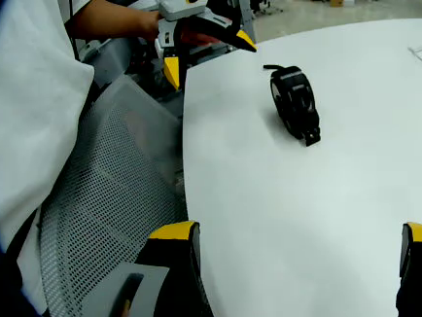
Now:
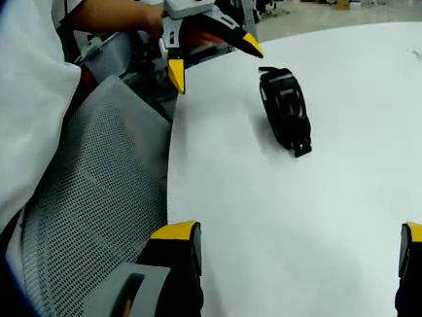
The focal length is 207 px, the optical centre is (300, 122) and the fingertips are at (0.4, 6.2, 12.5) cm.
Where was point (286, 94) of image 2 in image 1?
[298, 89]
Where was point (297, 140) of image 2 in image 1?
[306, 131]
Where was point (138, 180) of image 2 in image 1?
[152, 176]
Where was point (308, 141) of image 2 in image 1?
[317, 131]
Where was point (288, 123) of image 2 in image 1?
[298, 115]
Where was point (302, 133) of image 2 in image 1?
[312, 124]
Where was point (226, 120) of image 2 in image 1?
[237, 115]
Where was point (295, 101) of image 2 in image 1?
[306, 95]
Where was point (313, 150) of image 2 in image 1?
[321, 140]
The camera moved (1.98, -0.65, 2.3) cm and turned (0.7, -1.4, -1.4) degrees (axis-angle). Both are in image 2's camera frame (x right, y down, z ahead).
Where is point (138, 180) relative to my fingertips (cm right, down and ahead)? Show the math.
Match in image 1: (152, 176)
Lens distortion: too large to triangulate
Depth by eye ≈ 21.3 cm
Right of the camera ≈ -22.5 cm
Down from the camera ≈ 8.0 cm
From the fingertips = (right, down, depth) - fingertips = (-22.5, 8.0, 21.3) - (0.4, 6.2, 12.5) = (-22.9, 1.8, 8.8) cm
Is that point where the fingertips would close? no
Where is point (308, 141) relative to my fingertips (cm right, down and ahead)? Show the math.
Match in image 1: (317, 131)
Lens distortion: small
Corrected for the turn = (317, 131) rotated by (-0.7, 1.4, 1.4) degrees = (322, 134)
Disparity in x = 322 - 308 = 14 px
Pixels from centre = 322 - 300 = 22 px
Depth = (focal length × move right - pixels from centre × move ahead) / disparity = (207 × 1.98 - 22 × 2.3) / 14 = (409.86 - 50.6) / 14 = 359.26 / 14 = 25.7 cm
Right of the camera = (x - centre x) × depth / focal length = (308 - 300) × 25.7 / 207 = 1.0 cm
Down from the camera = (y - centre y) × depth / focal length = (141 - 122) × 25.7 / 207 = 2.4 cm
From the fingertips = (right, down, depth) - fingertips = (1.0, 2.4, 25.7) - (0.4, 6.2, 12.5) = (0.6, -3.8, 13.2) cm
Is that point where the fingertips would close? no
